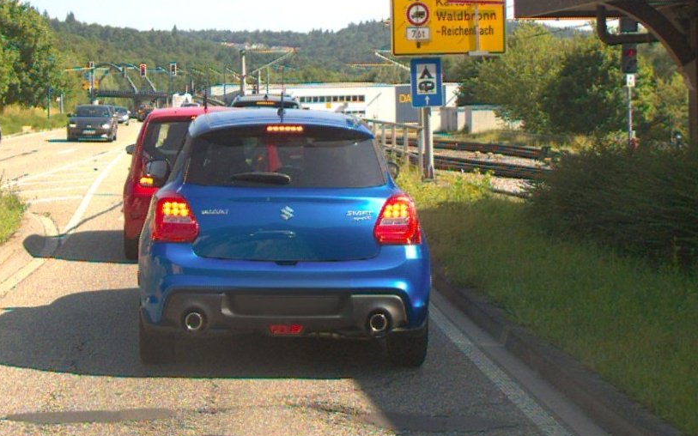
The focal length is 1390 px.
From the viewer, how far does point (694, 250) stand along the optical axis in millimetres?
11677

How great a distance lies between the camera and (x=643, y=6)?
15.9m

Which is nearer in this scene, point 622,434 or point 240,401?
point 622,434

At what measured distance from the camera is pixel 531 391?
7.78 meters

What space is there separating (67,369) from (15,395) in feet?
2.16

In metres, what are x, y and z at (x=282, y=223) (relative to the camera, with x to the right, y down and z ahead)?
(-0.38, 0.03, 7.89)

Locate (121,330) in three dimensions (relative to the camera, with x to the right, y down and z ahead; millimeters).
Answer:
(-1559, 739, 9489)

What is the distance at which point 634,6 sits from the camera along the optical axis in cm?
1583

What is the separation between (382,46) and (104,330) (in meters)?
13.0

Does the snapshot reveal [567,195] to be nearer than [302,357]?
No

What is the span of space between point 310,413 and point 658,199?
5.23 meters

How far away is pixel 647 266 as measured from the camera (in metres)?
11.8

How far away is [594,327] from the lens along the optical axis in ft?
28.5

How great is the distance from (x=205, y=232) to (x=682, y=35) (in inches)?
367

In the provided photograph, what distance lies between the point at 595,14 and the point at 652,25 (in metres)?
1.88

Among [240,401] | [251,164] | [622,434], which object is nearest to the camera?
[622,434]

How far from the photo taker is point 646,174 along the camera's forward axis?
40.4 feet

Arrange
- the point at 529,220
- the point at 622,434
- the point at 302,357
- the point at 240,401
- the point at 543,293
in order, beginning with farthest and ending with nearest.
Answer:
the point at 529,220 > the point at 543,293 > the point at 302,357 > the point at 240,401 > the point at 622,434

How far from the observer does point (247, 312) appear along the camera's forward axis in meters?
7.86

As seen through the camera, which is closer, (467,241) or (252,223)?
(252,223)

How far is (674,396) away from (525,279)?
393cm

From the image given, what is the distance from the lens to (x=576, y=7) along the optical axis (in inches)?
620

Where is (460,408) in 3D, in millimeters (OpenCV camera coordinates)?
(603, 997, 7883)
